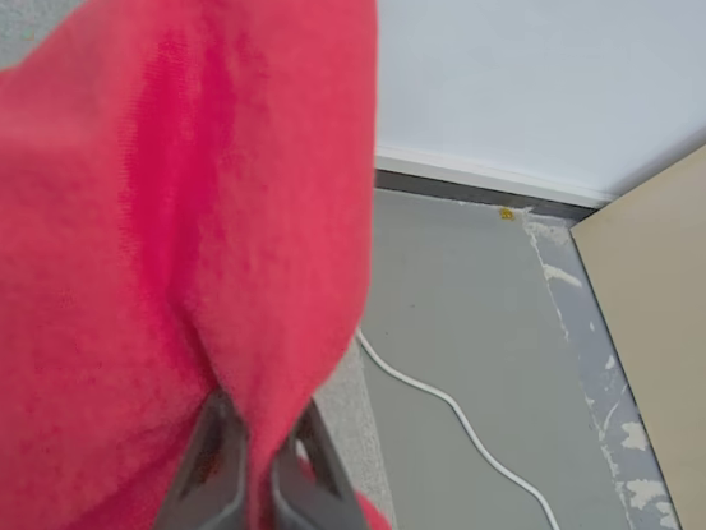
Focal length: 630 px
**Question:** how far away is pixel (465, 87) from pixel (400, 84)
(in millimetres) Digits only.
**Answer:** 68

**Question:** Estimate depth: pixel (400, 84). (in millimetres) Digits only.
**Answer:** 653

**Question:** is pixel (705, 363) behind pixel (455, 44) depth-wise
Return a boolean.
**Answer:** True

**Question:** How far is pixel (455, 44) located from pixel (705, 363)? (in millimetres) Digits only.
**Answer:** 488

